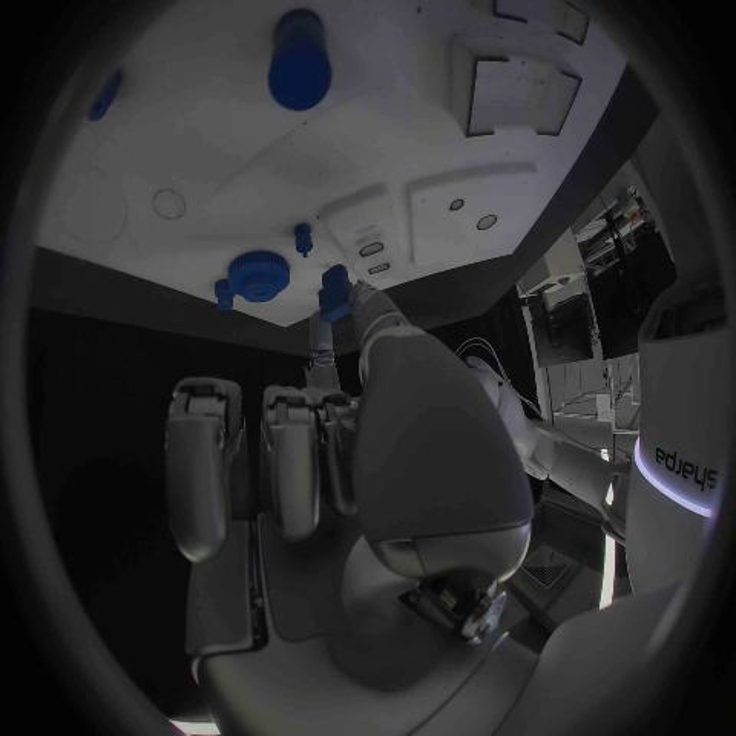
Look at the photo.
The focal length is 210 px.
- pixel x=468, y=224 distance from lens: 0.170m
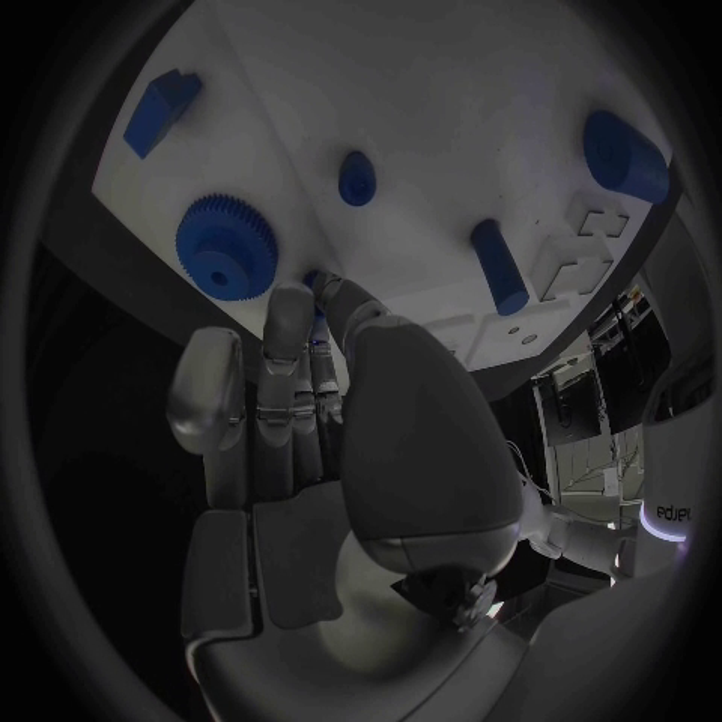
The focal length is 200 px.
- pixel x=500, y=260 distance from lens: 0.075m
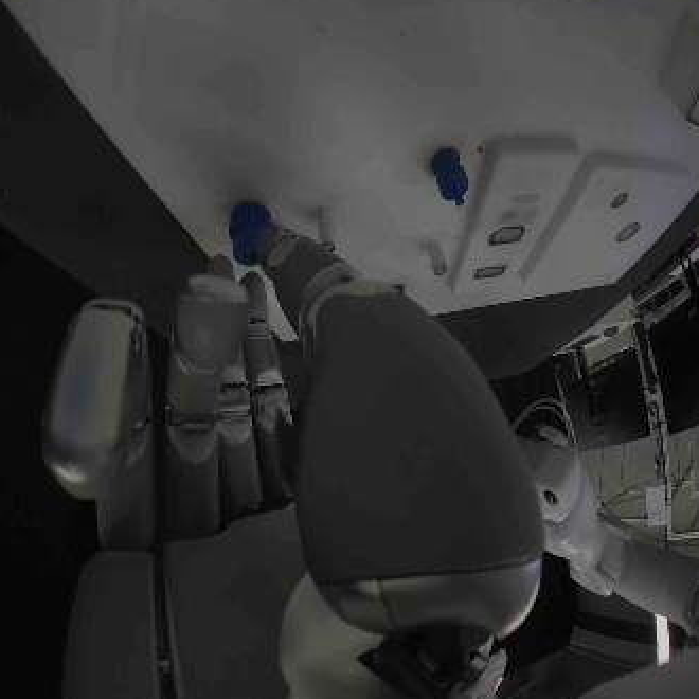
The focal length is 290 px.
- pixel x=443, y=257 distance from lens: 0.175m
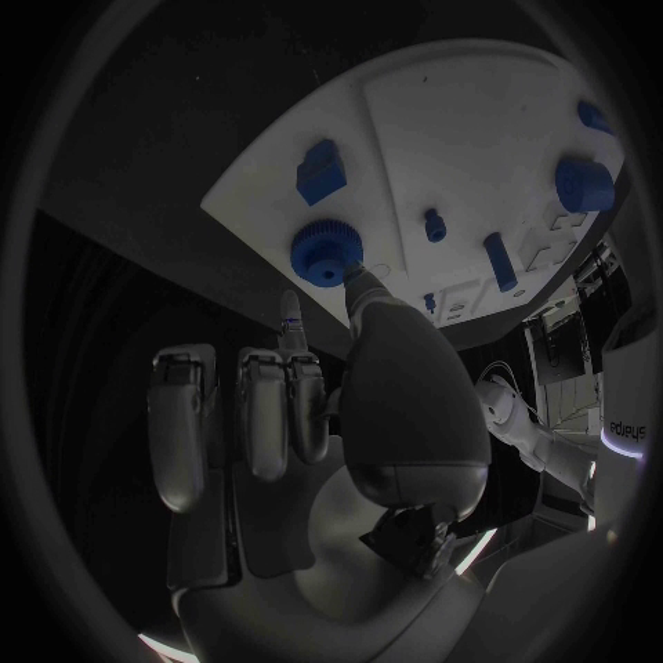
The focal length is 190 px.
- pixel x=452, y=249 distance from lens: 0.131m
